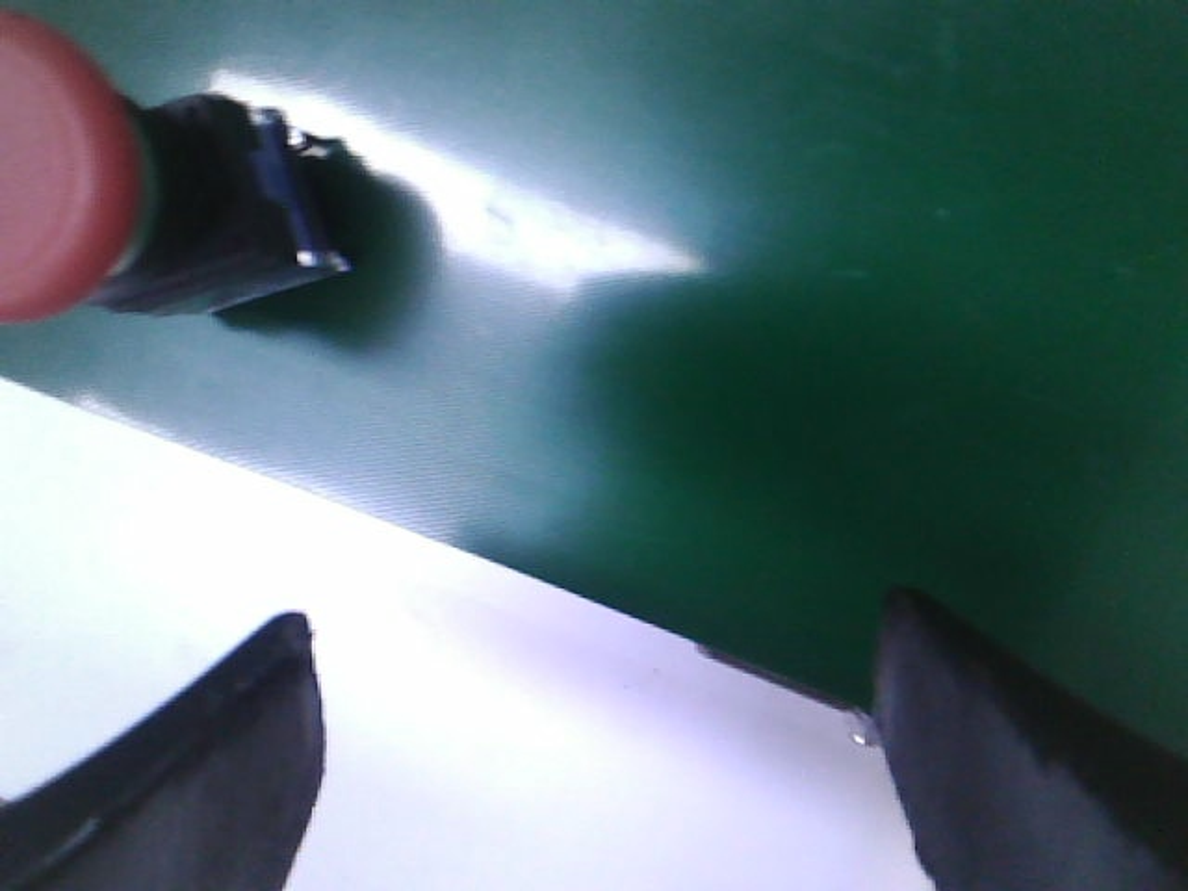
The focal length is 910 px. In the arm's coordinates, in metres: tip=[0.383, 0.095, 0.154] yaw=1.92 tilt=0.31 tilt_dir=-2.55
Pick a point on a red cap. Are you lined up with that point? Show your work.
Red cap: at (67, 134)
Going straight down, the gripper lands at: (634, 558)
Offset right in the picture ≈ -0.063 m
Offset up in the picture ≈ 0.069 m
Picture right, in the arm's axes = (cos(yaw), sin(yaw)) = (cos(1.92), sin(1.92)) = (-0.342, 0.940)
Picture up, in the arm's axes = (-sin(yaw), cos(yaw)) = (-0.940, -0.342)
Move = offset right × picture right + offset up × picture up = -0.063 × (-0.342, 0.940) + 0.069 × (-0.940, -0.342) = (-0.043, -0.083) m
New position = tip + move = (0.383, 0.095) + (-0.043, -0.083) = (0.340, 0.012) m
Distance to move = √((-0.043)² + (-0.083)²) = 0.093 m
Lined up (within 0.02 m)? 0.093 ≥ 0.02, so no
